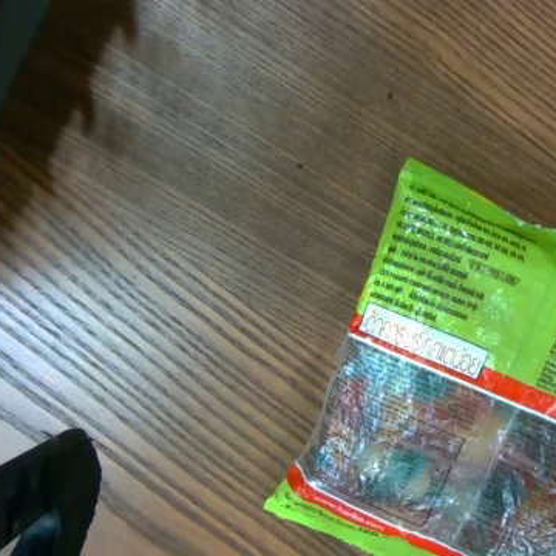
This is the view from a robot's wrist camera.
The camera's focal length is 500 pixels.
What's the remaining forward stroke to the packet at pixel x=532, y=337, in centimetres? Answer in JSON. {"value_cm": 8.8}
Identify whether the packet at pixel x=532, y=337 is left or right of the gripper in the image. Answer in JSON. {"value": "right"}
